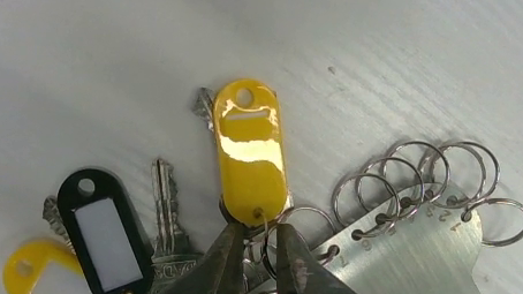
The depth at the stamped key @ 174,255 is 0.156 m.
To line the gripper up with the stamped key @ 174,255, it needs to move 0.029 m left.
The depth of the yellow tag @ 249,137 is 0.148 m.
